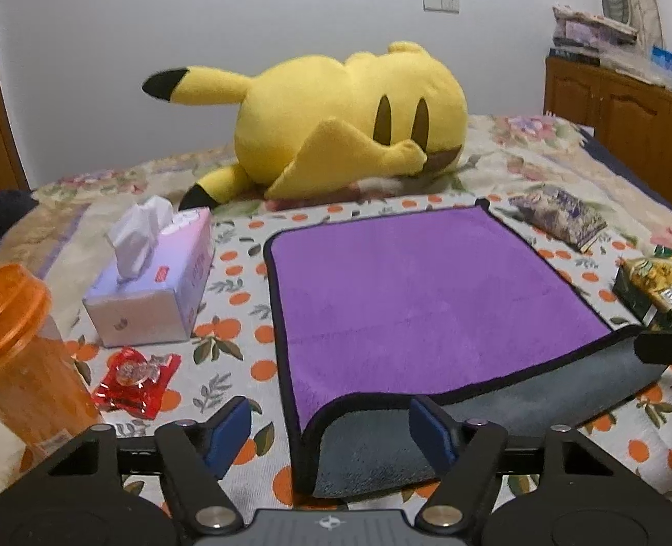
Give the depth of the spot at pixel (235, 494) relative to the camera. In m, please. Return JSON.

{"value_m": 0.191}

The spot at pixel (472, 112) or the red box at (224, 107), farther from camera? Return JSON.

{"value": null}

Which of these is closer to the viewer: the purple towel at (421, 299) or the spot at pixel (580, 112)? Return JSON.

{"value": "purple towel at (421, 299)"}

Range to the orange bottle at (4, 355), in m? Return JSON.

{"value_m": 0.132}

In this picture, how far from the camera is the yellow plush at (344, 123), in m? Return JSON.

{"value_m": 0.465}

Locate a tissue box with one point. Return JSON.

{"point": [153, 283]}

What's the distance from my viewpoint to the spot at pixel (96, 211), in m? Return JSON.

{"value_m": 0.599}

